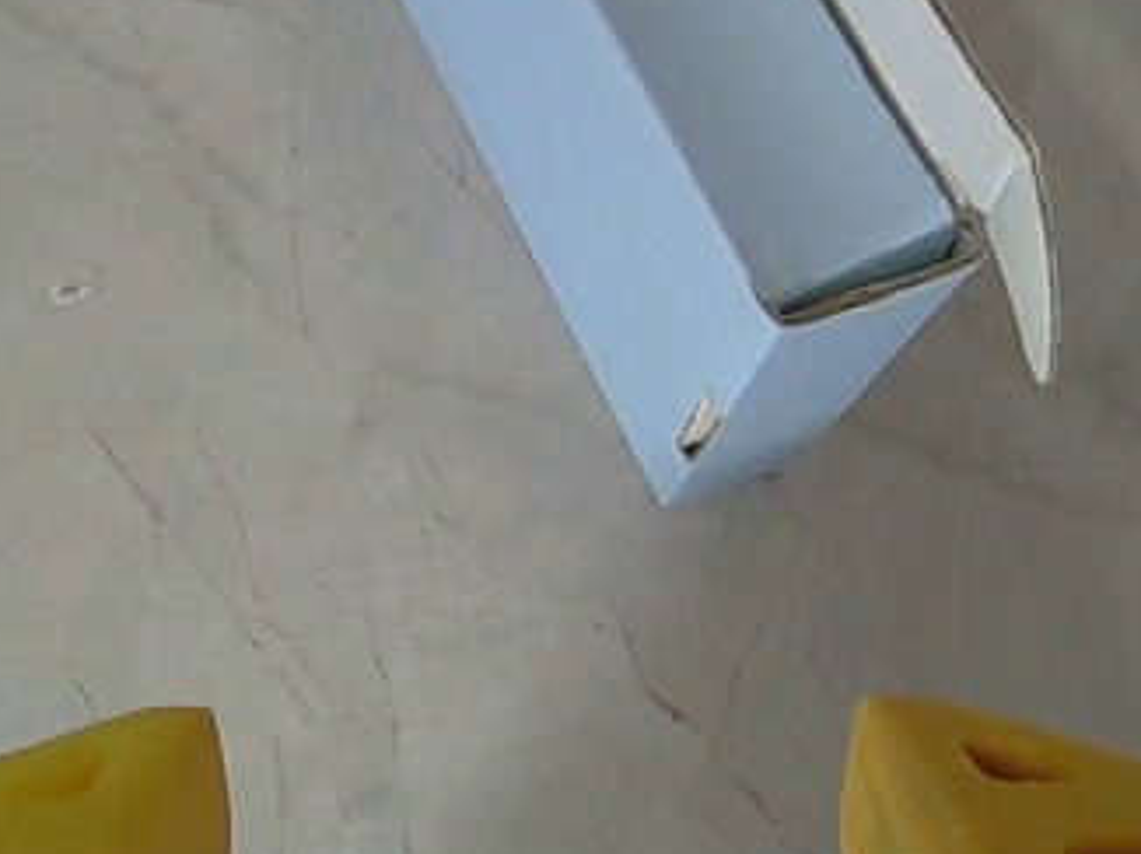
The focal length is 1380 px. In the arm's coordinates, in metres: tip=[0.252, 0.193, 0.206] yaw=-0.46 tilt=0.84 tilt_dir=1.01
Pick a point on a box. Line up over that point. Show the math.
Box: pixel (754, 155)
Where the gripper would land: (429, 798)
Gap right in the picture: about 0.036 m
Gap up in the picture: about 0.078 m
Picture right, in the arm's axes = (cos(yaw), sin(yaw)) = (cos(-0.46), sin(-0.46)) = (0.896, -0.444)
Picture up, in the arm's axes = (-sin(yaw), cos(yaw)) = (0.444, 0.896)
Move = gap right * picture right + gap up * picture up = 0.036 * (0.896, -0.444) + 0.078 * (0.444, 0.896) = (0.067, 0.054) m
Target = tip + move = (0.252, 0.193) + (0.067, 0.054) = (0.319, 0.247) m
Distance to move = sqrt(0.067^2 + 0.054^2) = 0.086 m
Lined up already (within 0.02 m)? 0.086 >= 0.02, so no
